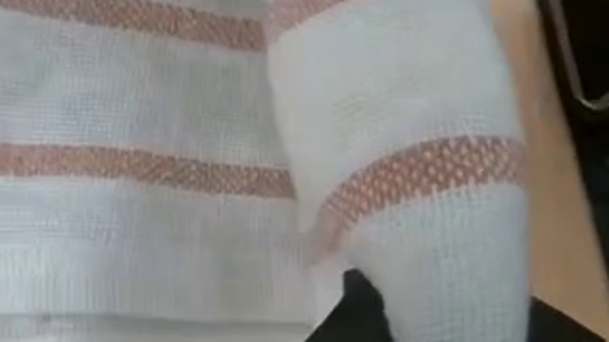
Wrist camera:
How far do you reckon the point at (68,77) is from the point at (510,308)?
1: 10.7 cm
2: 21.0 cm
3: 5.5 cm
1
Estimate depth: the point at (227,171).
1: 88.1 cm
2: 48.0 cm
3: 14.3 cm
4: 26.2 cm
3
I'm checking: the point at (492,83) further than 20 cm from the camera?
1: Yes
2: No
2
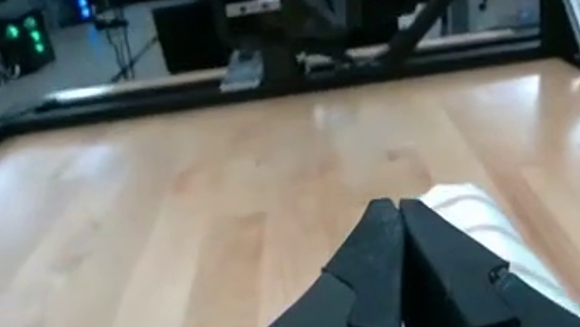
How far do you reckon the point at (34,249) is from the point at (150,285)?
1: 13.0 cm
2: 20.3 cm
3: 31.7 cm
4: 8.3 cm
1
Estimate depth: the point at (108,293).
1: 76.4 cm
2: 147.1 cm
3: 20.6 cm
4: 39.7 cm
4
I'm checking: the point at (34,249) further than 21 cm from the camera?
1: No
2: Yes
2
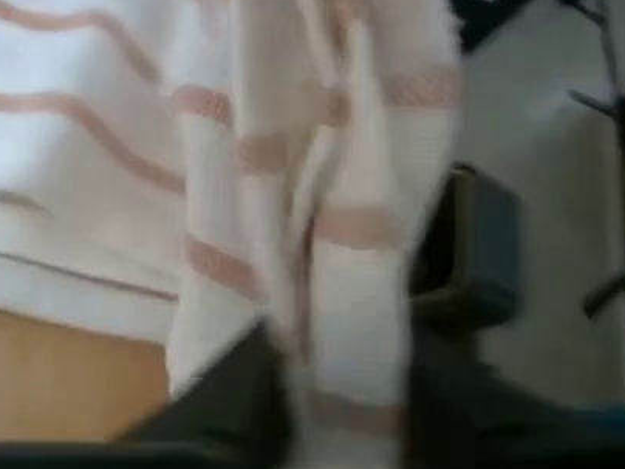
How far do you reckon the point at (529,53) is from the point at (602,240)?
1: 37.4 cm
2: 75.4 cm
2
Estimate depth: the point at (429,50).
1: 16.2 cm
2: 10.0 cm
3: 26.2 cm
2
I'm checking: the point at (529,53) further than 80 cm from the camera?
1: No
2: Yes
2
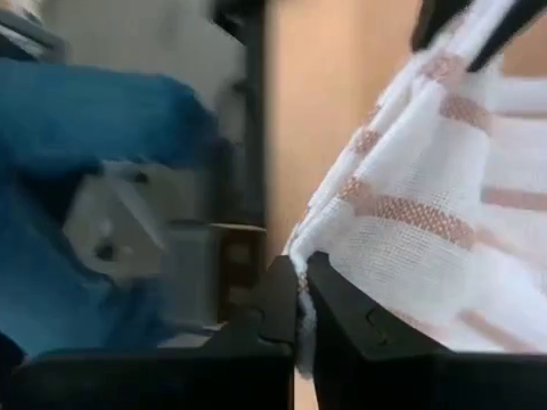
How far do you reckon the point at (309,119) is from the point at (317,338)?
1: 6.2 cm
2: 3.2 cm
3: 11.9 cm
3
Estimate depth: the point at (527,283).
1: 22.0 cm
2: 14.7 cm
2
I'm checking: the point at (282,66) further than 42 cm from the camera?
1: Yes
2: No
2
